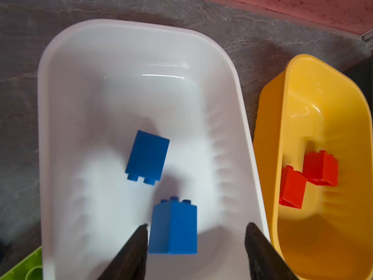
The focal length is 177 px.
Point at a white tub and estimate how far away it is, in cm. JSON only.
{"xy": [100, 59], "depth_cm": 16.8}
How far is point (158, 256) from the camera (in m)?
0.181
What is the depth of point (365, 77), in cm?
29.5
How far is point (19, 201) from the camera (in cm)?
15.4
